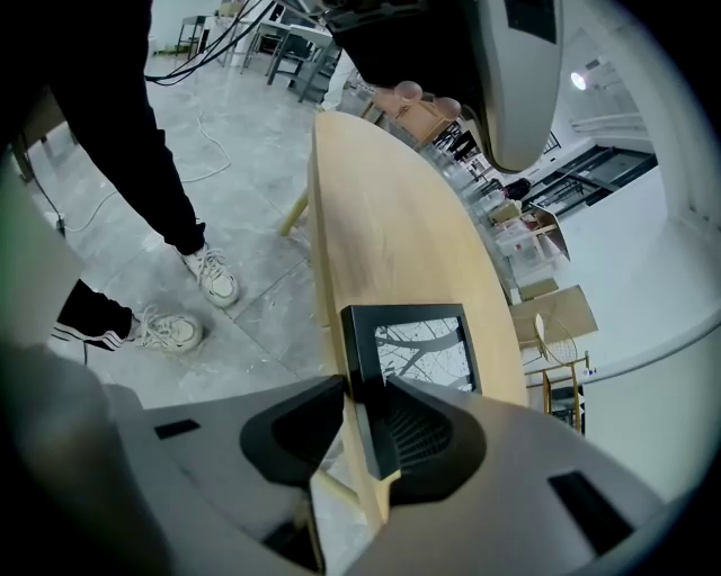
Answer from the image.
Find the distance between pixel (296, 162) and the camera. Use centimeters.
77.5cm or so.
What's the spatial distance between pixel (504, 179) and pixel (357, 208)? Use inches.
It comes to 270.5in.
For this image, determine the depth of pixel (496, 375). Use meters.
Looks like 0.222m.
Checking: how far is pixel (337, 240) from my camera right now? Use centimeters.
The camera is 13.9cm from pixel (337, 240).
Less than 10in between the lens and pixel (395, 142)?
No.
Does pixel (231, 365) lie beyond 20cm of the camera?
Yes.
